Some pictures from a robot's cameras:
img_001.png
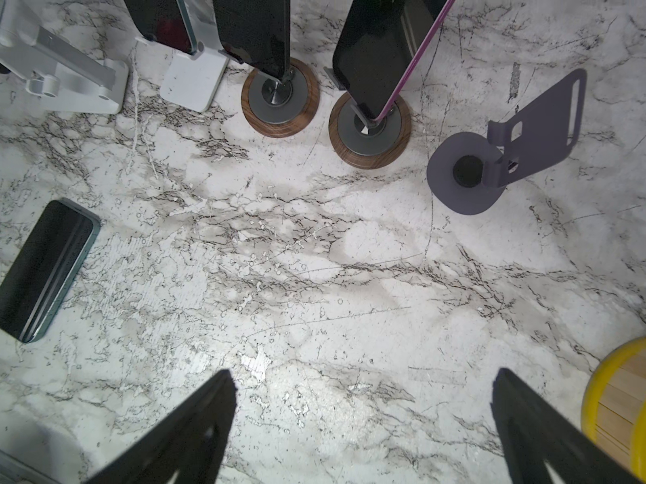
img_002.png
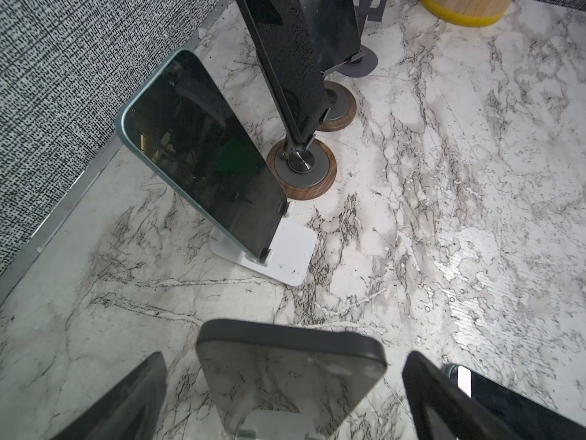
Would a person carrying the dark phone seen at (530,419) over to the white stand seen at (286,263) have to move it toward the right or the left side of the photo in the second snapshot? Left.
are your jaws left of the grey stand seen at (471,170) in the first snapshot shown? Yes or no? Yes.
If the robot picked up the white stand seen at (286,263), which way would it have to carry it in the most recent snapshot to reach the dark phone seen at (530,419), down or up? Down.
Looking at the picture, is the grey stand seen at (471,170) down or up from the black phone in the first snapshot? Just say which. Down.
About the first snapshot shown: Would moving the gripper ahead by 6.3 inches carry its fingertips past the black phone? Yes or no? No.
